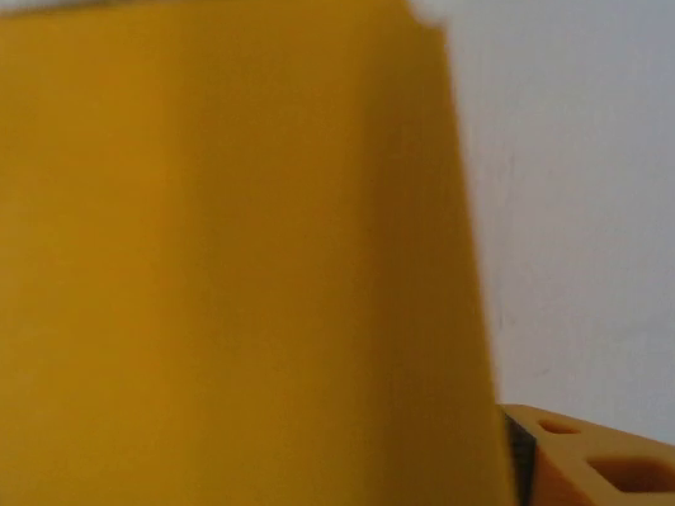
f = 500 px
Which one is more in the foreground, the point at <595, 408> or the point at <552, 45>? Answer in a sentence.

Of the two, the point at <595, 408> and the point at <552, 45>, the one nearest the camera is the point at <552, 45>.

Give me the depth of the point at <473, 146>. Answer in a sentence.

The estimated depth of the point at <473, 146> from the camera is 5.6 in.

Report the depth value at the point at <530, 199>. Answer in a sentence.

The point at <530, 199> sits 5.8 in from the camera.

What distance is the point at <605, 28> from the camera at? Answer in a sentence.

The estimated depth of the point at <605, 28> from the camera is 5.6 in.

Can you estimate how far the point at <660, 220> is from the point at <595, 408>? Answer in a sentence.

The point at <595, 408> and the point at <660, 220> are 2.5 in apart.

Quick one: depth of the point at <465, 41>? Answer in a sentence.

The point at <465, 41> is at a depth of 5.4 in.

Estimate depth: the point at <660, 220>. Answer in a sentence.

The camera is separated from the point at <660, 220> by 6.1 in.

